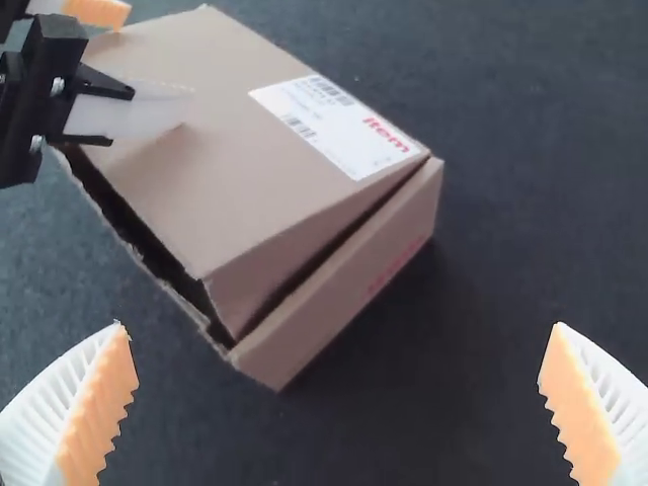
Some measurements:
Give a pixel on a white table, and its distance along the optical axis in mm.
Not in view.
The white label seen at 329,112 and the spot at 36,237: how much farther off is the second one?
103 millimeters.
